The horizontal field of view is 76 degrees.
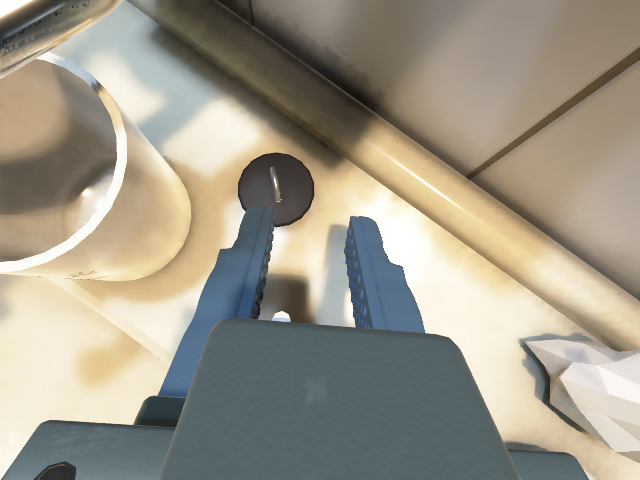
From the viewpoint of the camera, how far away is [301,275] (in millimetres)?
220

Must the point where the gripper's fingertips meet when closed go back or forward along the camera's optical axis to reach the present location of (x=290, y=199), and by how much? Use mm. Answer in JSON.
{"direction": "forward", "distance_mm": 45}

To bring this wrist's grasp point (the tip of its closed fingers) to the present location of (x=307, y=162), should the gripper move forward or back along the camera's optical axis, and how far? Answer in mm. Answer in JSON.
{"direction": "forward", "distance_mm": 61}

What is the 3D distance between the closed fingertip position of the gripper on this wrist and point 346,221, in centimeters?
6.1

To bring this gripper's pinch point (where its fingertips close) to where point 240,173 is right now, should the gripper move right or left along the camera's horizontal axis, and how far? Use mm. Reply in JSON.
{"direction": "left", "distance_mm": 40}

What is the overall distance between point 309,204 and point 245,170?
0.038 meters

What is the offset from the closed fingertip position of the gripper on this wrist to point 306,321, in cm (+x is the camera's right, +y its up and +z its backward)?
(-0.3, -4.7, -4.8)

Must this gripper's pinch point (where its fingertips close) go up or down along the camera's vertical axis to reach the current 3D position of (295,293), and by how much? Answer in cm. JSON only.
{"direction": "down", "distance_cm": 3.3}

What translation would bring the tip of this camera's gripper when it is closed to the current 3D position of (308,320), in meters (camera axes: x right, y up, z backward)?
(-0.002, -0.047, -0.048)

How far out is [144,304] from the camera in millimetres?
213

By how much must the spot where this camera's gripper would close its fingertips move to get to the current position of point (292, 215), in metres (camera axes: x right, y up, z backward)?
(-0.010, 0.009, -0.045)

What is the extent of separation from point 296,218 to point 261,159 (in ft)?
0.121

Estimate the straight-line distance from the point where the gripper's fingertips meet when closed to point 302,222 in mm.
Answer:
56

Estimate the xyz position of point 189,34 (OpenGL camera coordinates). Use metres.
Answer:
(-0.072, 0.114, -0.226)

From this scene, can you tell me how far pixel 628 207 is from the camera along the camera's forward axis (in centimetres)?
17.1

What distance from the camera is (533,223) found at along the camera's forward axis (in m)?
0.226

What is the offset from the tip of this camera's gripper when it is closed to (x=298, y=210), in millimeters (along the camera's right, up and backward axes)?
(-7, 11, -45)

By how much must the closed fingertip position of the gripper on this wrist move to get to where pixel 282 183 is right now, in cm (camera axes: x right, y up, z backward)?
(-1.6, 2.6, -4.6)

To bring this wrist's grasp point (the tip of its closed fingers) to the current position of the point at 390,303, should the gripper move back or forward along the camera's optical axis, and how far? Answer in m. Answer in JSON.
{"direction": "back", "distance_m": 0.057}

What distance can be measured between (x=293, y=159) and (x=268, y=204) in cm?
2.8
